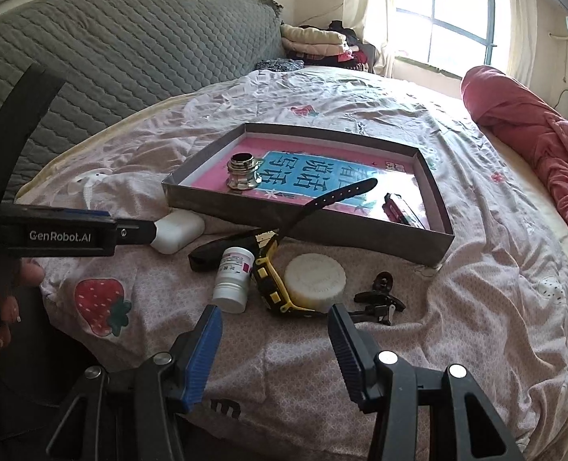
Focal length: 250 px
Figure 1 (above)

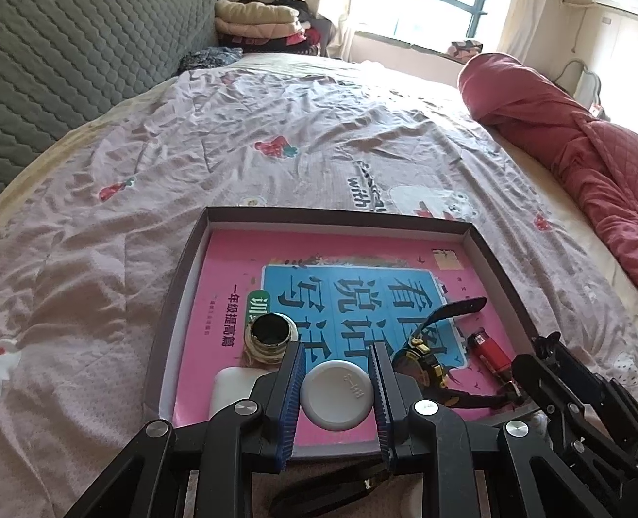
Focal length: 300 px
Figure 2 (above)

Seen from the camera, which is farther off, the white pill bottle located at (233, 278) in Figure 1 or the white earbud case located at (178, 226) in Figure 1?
white earbud case
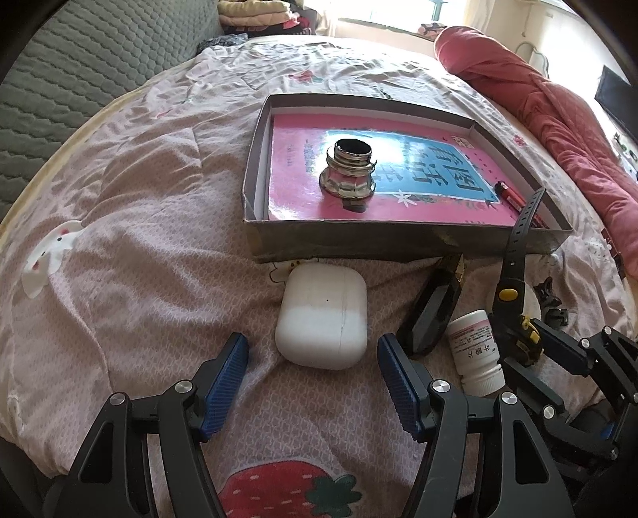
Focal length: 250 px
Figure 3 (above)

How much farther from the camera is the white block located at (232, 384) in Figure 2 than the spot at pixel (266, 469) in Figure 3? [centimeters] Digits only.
8.4
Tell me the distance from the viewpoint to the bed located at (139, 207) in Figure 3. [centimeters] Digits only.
15.7
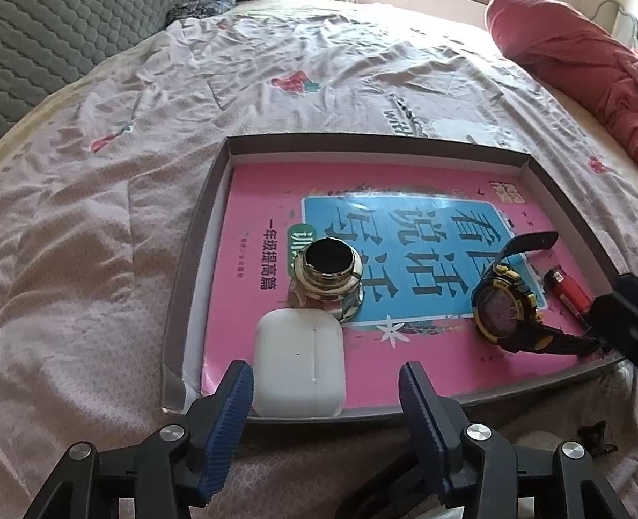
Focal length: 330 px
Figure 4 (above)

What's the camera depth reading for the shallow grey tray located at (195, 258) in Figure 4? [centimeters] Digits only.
18.4
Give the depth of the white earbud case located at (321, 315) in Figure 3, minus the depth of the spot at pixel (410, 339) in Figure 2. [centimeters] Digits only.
-7.7
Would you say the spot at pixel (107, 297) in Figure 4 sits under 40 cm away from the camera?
Yep
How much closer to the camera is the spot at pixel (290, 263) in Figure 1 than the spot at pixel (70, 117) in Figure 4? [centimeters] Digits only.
14.3
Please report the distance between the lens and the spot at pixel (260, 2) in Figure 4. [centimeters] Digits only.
117.1
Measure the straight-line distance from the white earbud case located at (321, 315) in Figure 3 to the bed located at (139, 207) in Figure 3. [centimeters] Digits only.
16.8
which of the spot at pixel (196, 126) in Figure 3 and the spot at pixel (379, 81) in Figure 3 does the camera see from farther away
spot at pixel (379, 81) in Figure 3
